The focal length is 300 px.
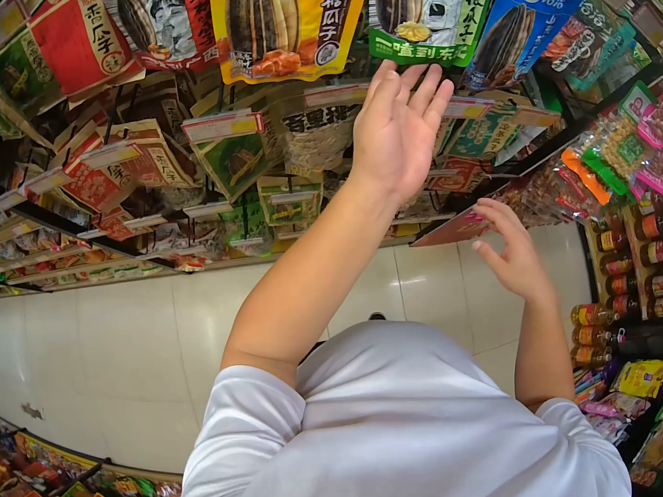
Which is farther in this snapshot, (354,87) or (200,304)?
(200,304)

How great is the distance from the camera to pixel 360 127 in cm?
24.7

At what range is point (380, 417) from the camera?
0.239 m

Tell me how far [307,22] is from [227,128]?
14.7 cm

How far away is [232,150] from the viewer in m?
0.407

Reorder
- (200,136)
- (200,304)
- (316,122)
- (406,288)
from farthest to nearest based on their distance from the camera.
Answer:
(406,288)
(200,304)
(316,122)
(200,136)

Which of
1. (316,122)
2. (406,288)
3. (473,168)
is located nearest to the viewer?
(316,122)

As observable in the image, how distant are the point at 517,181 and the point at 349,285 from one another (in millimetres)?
617

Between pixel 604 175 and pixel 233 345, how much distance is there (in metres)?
0.705

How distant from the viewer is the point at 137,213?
0.694 metres

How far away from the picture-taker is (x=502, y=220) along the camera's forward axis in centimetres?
37.2

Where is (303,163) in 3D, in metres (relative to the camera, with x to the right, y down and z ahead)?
(-0.053, -0.156, 0.527)

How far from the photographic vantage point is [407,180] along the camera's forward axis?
26.6 cm

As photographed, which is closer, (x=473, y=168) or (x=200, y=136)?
(x=200, y=136)

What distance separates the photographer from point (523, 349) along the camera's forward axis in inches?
14.29

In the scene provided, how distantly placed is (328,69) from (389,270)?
1364 millimetres

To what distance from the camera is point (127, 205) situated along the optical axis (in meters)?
0.627

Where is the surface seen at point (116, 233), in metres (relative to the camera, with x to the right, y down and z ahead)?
(-0.641, -0.043, 0.701)

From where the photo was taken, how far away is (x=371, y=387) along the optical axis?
0.292 m

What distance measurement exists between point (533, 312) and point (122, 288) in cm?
232.6

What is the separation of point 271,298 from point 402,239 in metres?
1.248

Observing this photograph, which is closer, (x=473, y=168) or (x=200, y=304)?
(x=473, y=168)

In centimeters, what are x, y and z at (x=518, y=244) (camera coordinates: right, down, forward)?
(25.9, -0.6, 35.1)
